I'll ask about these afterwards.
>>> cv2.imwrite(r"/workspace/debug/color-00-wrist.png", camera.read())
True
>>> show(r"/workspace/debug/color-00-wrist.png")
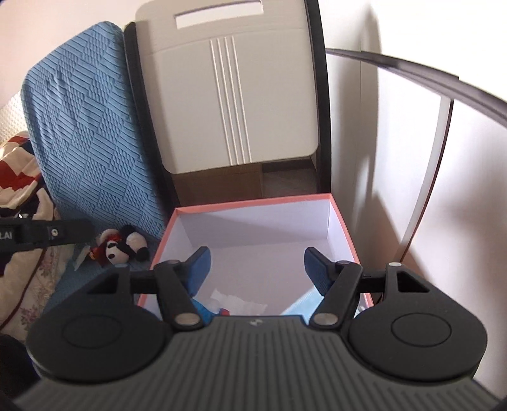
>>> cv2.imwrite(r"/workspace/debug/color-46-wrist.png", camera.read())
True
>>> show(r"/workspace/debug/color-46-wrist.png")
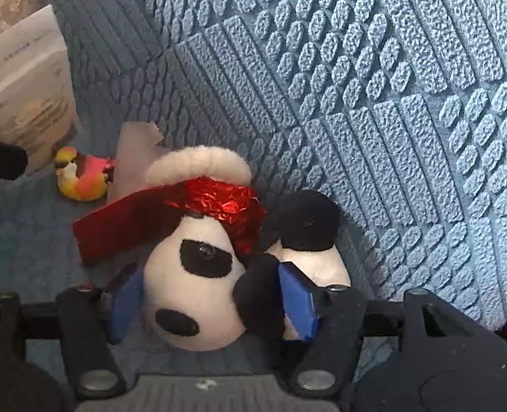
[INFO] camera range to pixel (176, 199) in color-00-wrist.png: 466 mm.
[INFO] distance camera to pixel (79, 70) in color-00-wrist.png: 317 mm.
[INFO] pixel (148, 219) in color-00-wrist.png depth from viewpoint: 486 mm.
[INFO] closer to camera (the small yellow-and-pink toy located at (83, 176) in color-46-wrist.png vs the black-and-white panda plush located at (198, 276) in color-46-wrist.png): The black-and-white panda plush.
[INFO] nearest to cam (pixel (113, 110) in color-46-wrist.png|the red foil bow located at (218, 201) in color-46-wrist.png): The red foil bow located at (218, 201) in color-46-wrist.png.
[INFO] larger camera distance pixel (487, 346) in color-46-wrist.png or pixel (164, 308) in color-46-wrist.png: Pixel (164, 308) in color-46-wrist.png.
